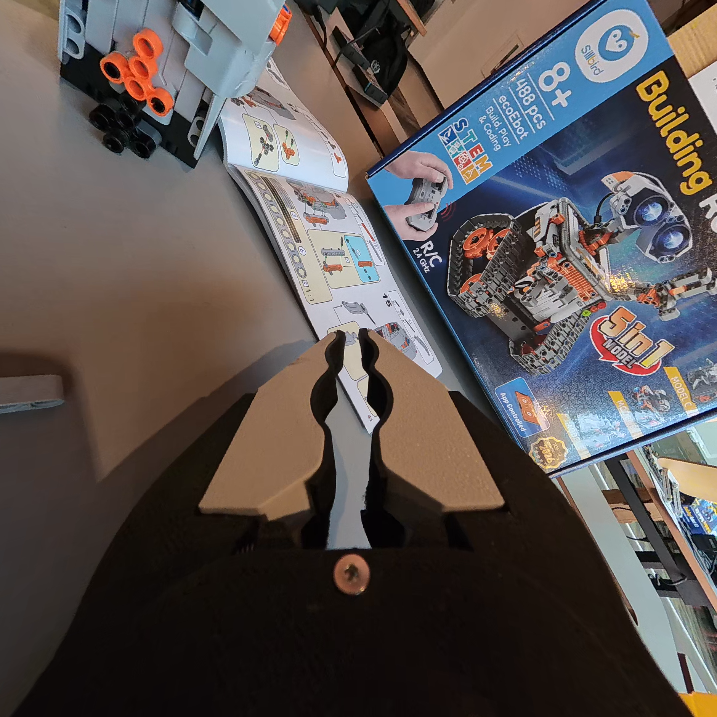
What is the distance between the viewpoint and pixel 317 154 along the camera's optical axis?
0.797 feet

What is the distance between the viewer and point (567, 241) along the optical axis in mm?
248

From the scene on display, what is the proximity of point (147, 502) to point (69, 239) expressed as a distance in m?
0.108

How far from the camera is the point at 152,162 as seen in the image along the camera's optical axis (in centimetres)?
15.1

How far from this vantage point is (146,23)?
0.116 metres

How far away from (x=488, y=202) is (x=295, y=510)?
10.91 inches

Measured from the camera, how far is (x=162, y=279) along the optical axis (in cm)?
13.2

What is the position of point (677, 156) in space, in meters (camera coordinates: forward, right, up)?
(0.227, 0.233, 0.147)

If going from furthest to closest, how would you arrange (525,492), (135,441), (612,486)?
1. (612,486)
2. (135,441)
3. (525,492)

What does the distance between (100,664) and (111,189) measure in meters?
0.162

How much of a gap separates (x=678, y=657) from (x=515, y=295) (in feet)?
2.271

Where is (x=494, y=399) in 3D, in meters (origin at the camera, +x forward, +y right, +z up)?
(0.280, 0.124, -0.037)

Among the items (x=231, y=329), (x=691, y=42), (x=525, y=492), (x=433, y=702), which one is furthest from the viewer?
(x=691, y=42)

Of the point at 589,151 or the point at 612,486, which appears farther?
the point at 612,486

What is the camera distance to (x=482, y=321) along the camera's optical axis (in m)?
0.271

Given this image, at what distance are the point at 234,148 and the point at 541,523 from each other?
0.229 metres

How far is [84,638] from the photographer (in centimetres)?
4.6

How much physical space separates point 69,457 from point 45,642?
45 millimetres

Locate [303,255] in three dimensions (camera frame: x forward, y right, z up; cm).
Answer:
(19.4, -3.5, 6.5)

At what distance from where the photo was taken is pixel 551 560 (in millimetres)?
55

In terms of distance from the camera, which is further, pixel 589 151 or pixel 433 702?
pixel 589 151

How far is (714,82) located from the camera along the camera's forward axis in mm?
272
